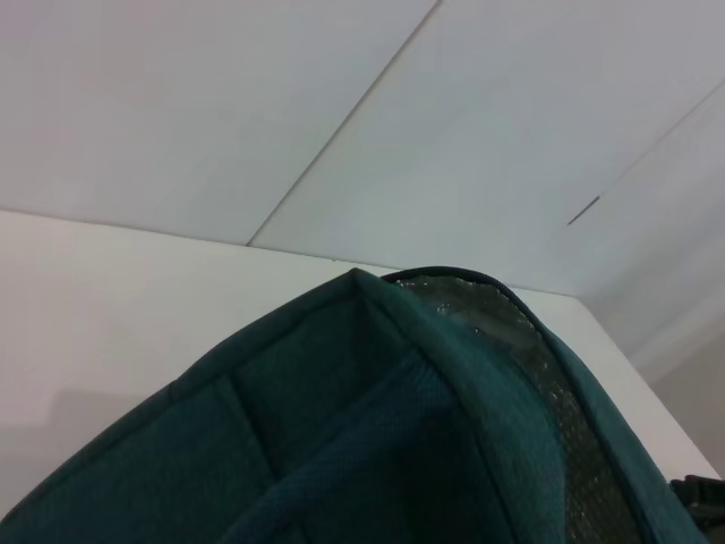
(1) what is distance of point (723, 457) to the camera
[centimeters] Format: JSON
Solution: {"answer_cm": 164.1}
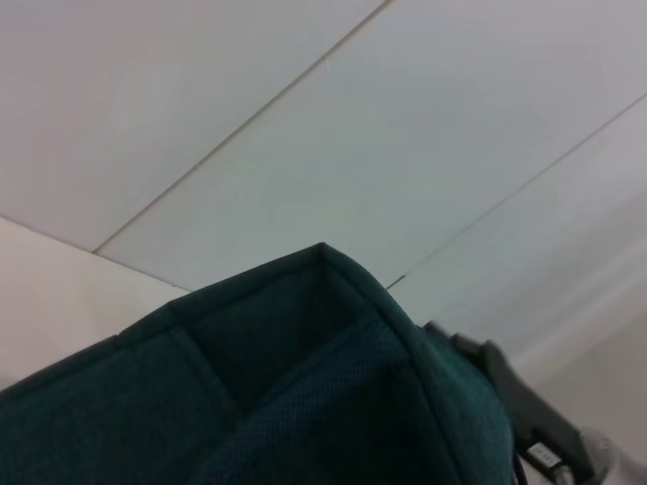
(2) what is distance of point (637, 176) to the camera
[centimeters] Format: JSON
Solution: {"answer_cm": 84.5}
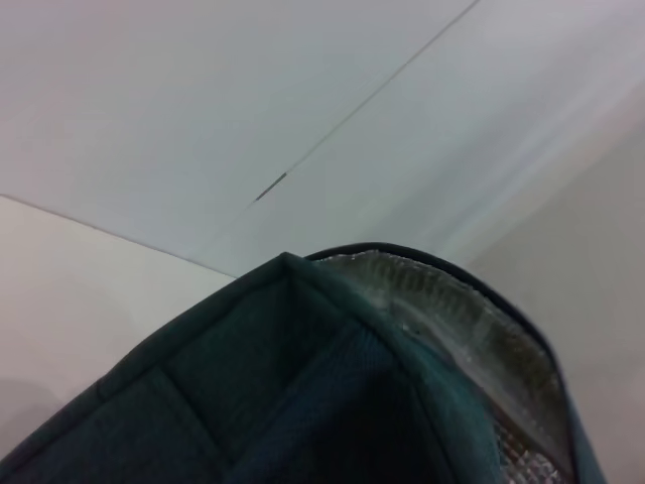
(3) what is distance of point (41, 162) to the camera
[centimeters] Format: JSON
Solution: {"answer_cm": 43.2}
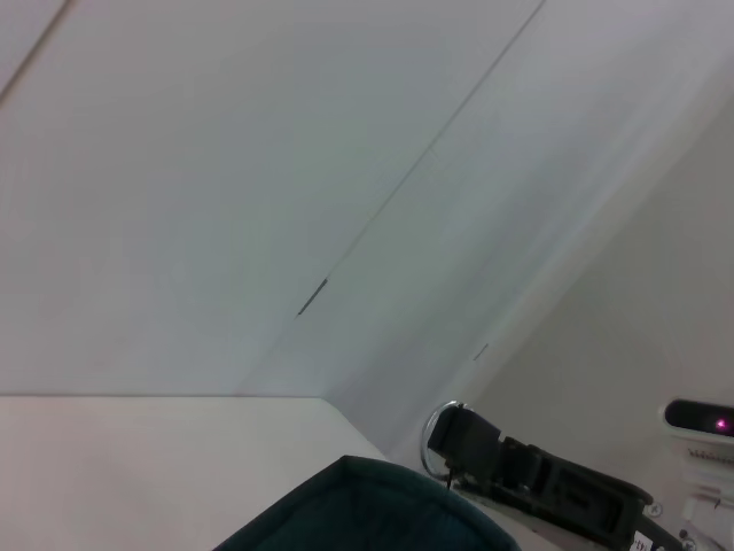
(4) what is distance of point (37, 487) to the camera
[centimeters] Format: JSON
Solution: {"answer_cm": 38.9}
